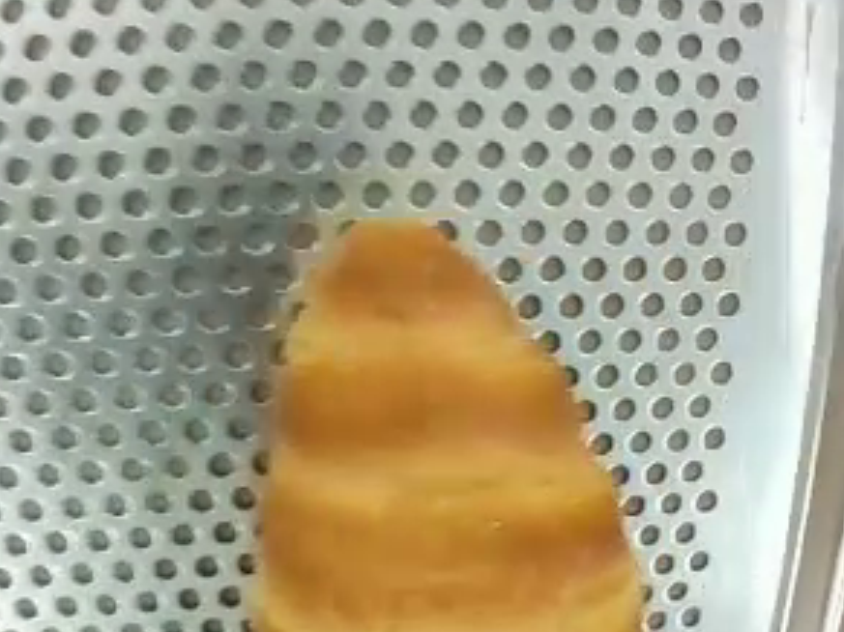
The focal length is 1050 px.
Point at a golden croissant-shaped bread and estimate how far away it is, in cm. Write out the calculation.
Pixel: (448, 578)
Opposite edges: (261, 567), (638, 590)
Apparent span = sqrt((638 - 261)^2 + (590 - 567)^2) = 378 px
True span ≈ 6.2 cm
Depth = focal length * true span / apparent span = 1050 * 6.2 / 378 = 17.2 cm
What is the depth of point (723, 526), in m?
0.21
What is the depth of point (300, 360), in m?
0.16
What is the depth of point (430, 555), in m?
0.16
